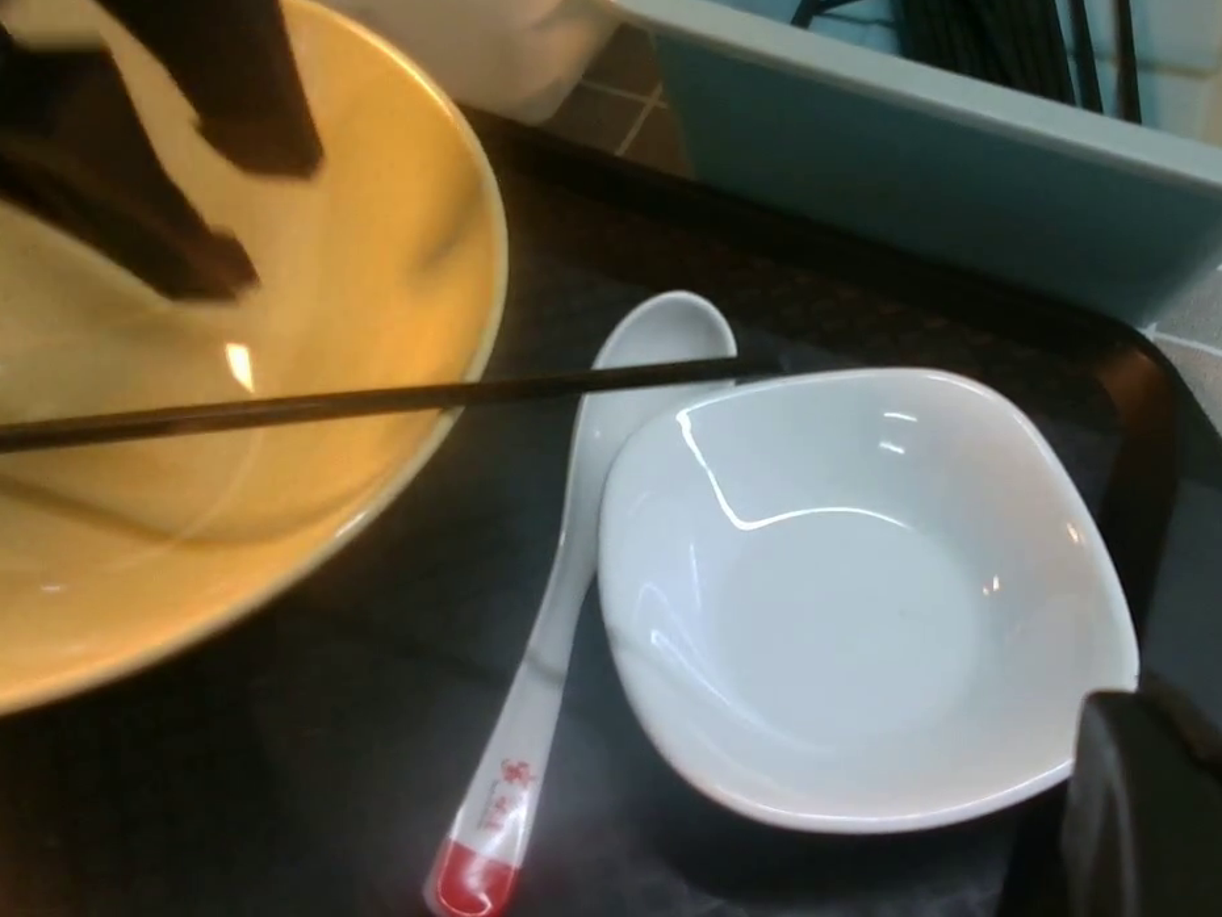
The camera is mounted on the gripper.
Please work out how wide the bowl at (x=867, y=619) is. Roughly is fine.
125 mm or so.
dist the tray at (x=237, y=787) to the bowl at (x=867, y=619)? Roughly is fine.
That's roughly 160 mm.
